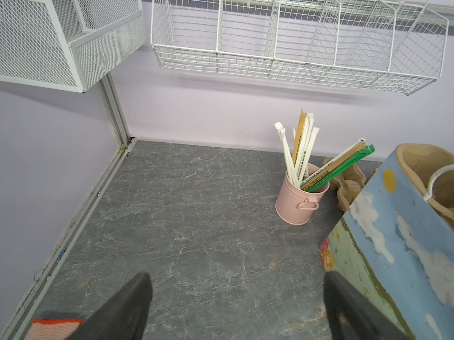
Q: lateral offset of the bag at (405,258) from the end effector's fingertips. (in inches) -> It's 8.5 inches right.
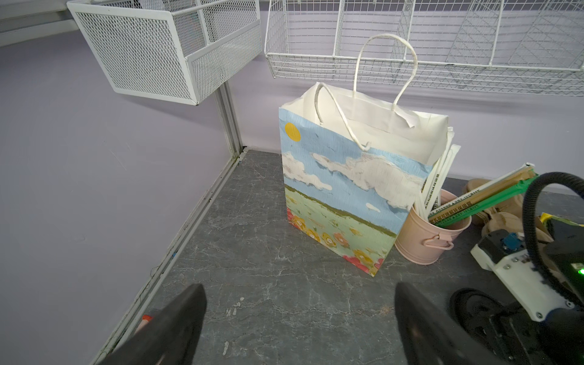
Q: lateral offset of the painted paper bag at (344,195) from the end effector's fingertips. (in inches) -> It's 3.1 inches right.
